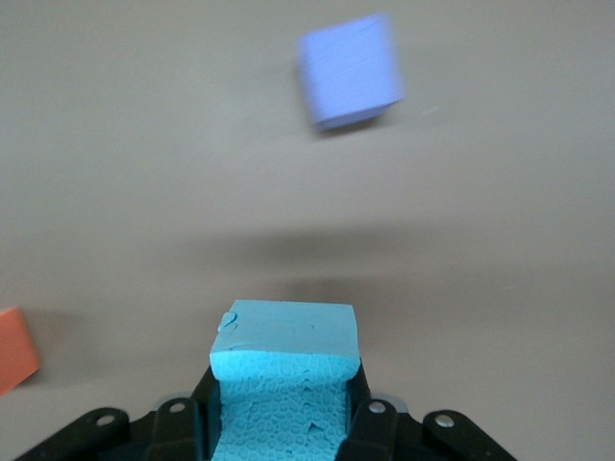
Q1. Report the depth value at the surface at (300,71). Round it. Tell me briefly.
A1. 12 inches, roughly.

Q2. Report the depth value at the surface at (442,342). Round it. Tell me briefly.
A2. 14 inches, roughly.

Q3. Report the depth value at the surface at (249,109). Round it. Tell me briefly.
A3. 12 inches, roughly.

Q4. Report the depth value at the surface at (445,341). Round it. Tell me briefly.
A4. 14 inches, roughly.

Q5. Report the depth value at the surface at (562,326). Round it. Tell me briefly.
A5. 14 inches, roughly.

Q6. Report the depth value at the surface at (22,133). Round it. Tell me briefly.
A6. 12 inches, roughly.

Q7. what is distance of the surface at (270,41) to the camera
Round it. Tell me briefly.
A7. Roughly 12 inches.

